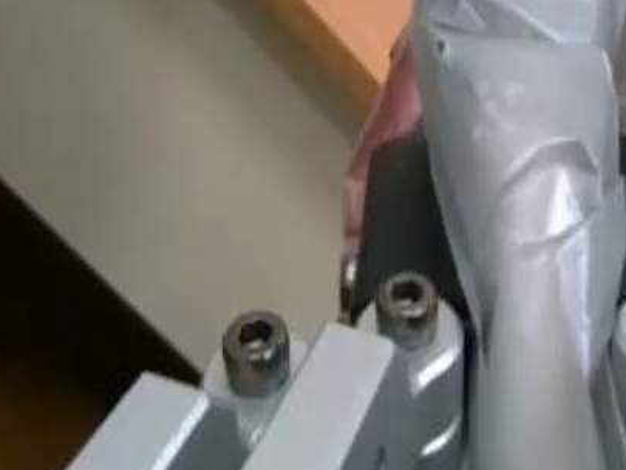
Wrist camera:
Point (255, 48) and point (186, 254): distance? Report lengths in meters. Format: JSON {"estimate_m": 0.089}
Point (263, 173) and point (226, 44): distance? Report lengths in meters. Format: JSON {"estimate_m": 0.051}
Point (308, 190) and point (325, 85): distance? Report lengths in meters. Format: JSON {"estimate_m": 0.042}
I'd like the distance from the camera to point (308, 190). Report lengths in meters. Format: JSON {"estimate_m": 0.378}
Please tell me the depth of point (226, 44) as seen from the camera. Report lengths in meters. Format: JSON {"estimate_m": 0.362}
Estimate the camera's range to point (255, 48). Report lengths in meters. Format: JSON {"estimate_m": 0.360}
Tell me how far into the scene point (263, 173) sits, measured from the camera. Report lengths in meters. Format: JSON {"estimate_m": 0.379}
